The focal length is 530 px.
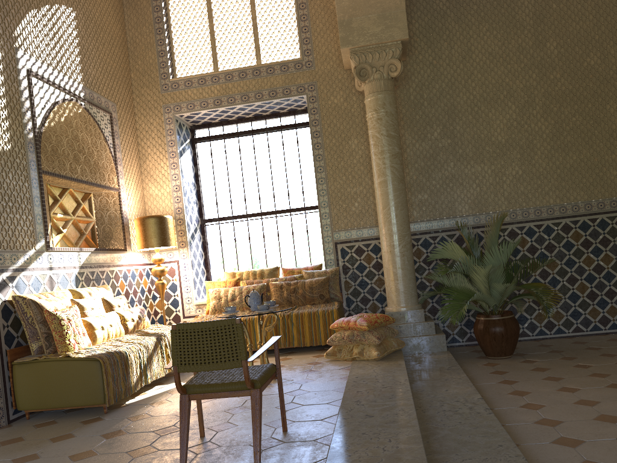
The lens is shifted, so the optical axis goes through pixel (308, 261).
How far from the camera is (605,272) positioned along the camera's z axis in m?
10.1

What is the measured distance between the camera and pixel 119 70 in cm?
1078

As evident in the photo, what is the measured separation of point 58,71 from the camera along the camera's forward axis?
859 centimetres

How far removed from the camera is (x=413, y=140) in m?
10.5

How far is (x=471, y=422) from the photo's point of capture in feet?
17.6

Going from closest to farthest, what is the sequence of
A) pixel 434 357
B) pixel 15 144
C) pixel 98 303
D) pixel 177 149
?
pixel 15 144 < pixel 98 303 < pixel 434 357 < pixel 177 149

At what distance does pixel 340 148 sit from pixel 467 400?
6105 mm

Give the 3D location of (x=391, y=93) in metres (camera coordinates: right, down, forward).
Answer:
(1.51, -3.07, 9.74)

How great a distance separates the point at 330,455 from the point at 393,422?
0.94m

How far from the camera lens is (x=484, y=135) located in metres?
10.3

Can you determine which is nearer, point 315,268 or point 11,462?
point 11,462

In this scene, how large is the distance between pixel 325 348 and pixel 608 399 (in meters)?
4.74

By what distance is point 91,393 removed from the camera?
21.5 ft

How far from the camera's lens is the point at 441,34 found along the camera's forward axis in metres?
10.4

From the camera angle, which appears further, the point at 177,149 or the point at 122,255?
the point at 177,149

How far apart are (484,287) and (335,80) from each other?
508cm

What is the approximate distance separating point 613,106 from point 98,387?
10.0 m

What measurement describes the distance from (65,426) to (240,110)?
7401mm

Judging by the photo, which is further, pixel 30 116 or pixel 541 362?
pixel 541 362

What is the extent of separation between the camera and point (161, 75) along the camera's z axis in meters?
11.2

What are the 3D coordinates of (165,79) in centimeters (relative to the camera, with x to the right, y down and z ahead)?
(-299, -381, 1118)

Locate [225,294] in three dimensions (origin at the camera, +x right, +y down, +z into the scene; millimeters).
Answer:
(-1610, 640, 10293)

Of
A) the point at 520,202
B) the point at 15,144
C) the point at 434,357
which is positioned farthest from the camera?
the point at 520,202
